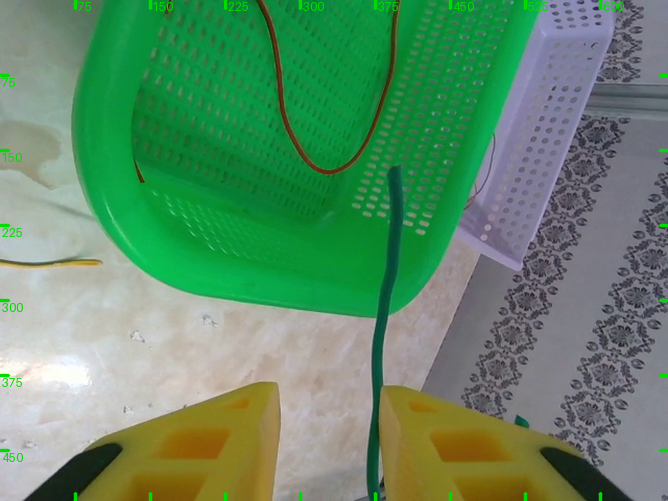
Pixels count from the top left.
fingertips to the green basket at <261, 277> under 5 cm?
no
